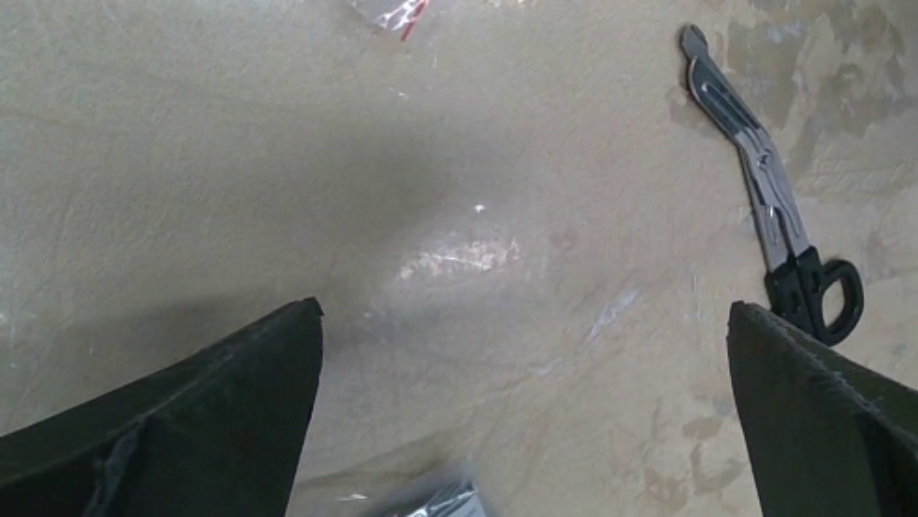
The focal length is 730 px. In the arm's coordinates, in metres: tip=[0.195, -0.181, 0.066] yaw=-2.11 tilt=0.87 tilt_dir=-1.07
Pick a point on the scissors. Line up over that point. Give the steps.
Scissors: pixel (801, 279)
Going straight down, the gripper lands at: (421, 265)
Gap right in the picture ≈ 0.149 m
Gap up in the picture ≈ -0.021 m
Picture right, in the arm's axes = (cos(yaw), sin(yaw)) = (cos(-2.11), sin(-2.11)) = (-0.513, -0.858)
Picture up, in the arm's axes = (-sin(yaw), cos(yaw)) = (0.858, -0.513)
Move = gap right · picture right + gap up · picture up = 0.149 · (-0.513, -0.858) + (-0.021) · (0.858, -0.513) = (-0.094, -0.117) m
New position = tip + move = (0.195, -0.181) + (-0.094, -0.117) = (0.101, -0.298) m
Length of the move = √((-0.094)² + (-0.117)²) = 0.150 m
Lined up to begin with (within 0.02 m)? 0.150 ≥ 0.02, so no
